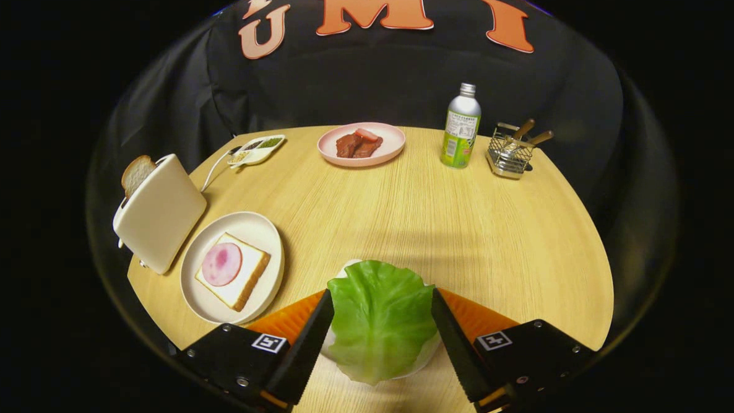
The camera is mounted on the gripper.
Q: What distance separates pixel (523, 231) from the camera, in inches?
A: 9.6in.
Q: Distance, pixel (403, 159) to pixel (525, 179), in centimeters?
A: Close to 26.6cm.
